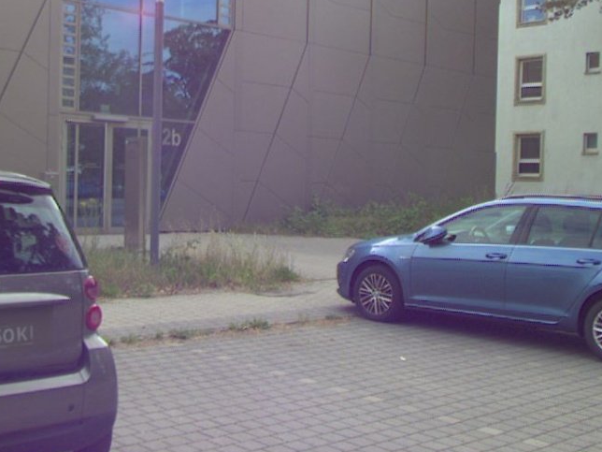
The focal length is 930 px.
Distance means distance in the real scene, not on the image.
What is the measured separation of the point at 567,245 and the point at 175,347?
3.95 meters

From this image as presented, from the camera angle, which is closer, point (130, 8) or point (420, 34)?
point (130, 8)

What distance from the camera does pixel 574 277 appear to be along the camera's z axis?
927 centimetres

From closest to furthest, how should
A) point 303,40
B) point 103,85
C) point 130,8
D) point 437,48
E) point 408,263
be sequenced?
1. point 408,263
2. point 130,8
3. point 303,40
4. point 437,48
5. point 103,85

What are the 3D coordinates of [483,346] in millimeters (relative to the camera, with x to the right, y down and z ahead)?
(1736, 1120, 9383)

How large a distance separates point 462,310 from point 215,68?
45.5ft

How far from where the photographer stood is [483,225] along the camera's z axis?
37.5ft

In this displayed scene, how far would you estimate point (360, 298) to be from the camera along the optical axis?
10.8m

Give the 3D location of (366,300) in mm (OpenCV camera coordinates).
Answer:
(712, 804, 10674)

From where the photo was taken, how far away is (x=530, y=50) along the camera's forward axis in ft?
147

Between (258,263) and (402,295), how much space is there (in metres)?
3.77

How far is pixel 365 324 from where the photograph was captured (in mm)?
10166

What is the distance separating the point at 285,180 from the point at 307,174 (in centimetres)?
87

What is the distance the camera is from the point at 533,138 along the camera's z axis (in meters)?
52.0

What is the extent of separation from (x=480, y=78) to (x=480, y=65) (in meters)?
0.39

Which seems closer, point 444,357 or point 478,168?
point 444,357

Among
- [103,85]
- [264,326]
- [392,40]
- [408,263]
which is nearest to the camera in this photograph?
[264,326]

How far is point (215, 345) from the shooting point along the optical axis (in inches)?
332

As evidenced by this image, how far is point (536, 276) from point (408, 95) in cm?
1954

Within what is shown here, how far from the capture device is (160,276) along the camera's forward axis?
12.0 meters

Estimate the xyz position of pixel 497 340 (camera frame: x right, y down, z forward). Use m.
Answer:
(1.95, 1.11, 9.77)

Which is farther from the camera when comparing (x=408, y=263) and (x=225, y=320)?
(x=408, y=263)

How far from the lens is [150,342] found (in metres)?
8.37
